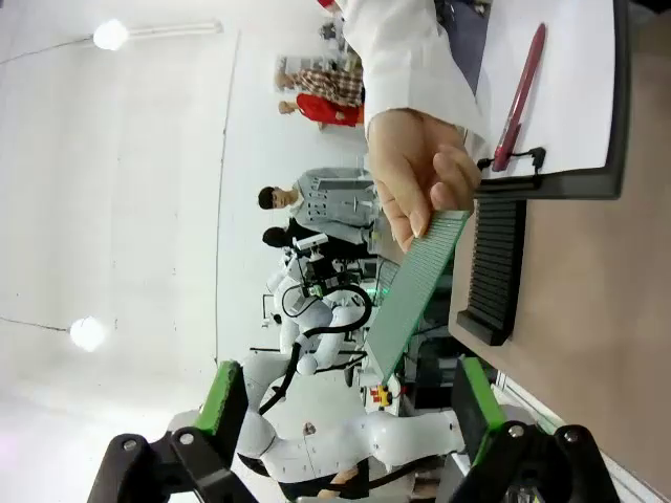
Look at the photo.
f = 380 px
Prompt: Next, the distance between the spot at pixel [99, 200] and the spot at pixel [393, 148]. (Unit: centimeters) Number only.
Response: 553.5

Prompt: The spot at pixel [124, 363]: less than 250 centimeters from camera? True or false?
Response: False

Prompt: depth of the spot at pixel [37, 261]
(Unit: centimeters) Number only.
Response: 442.8

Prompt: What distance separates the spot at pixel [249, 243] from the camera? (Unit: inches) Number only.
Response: 196.1

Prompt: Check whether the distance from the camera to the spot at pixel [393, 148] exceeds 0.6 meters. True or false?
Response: False

